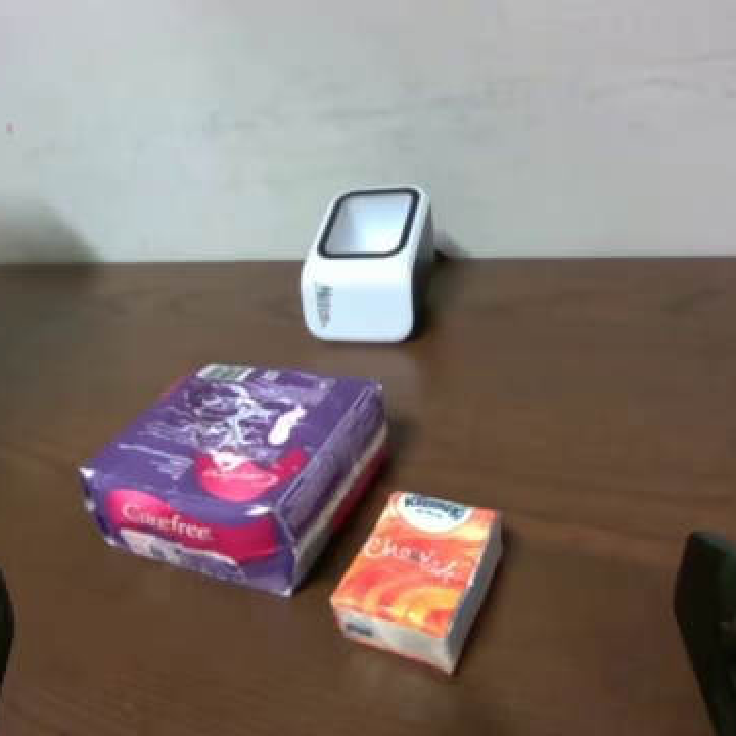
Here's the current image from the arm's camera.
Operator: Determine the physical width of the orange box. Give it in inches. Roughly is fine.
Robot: 2 inches
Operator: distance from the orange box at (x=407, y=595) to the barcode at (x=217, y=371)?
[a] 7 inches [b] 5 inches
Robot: [a] 7 inches
